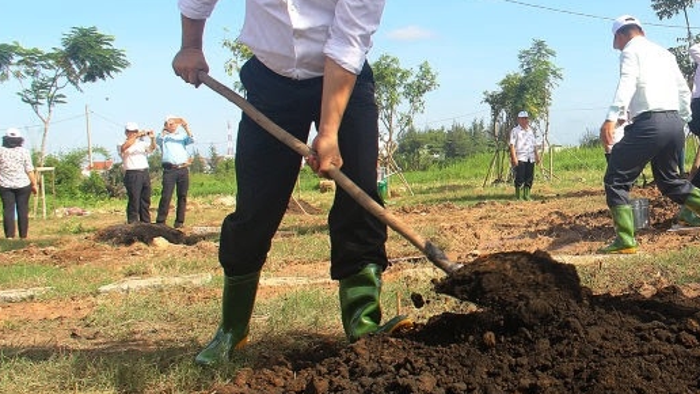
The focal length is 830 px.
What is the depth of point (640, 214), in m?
8.20
